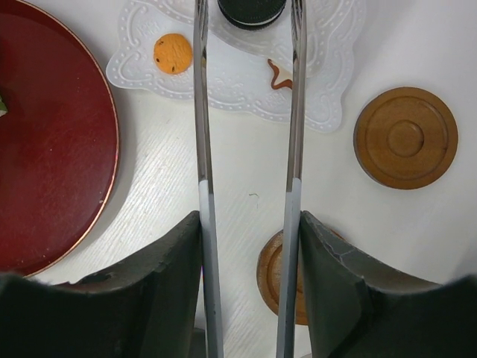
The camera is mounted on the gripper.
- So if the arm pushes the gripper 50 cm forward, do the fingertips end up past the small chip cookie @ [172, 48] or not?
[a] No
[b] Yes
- [b]
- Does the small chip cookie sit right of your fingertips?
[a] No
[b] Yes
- [a]
